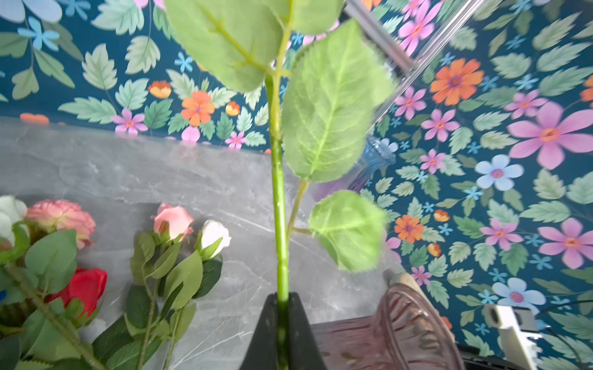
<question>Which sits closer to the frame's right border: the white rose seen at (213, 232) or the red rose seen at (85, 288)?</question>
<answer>the white rose</answer>
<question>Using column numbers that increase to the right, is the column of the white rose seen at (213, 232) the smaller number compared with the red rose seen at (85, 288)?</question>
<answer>no</answer>
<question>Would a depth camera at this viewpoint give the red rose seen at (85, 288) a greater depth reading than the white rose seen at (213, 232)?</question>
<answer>no</answer>
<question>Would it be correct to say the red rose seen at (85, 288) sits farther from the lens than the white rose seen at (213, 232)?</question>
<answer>no</answer>
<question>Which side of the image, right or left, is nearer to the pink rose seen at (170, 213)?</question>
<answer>left</answer>
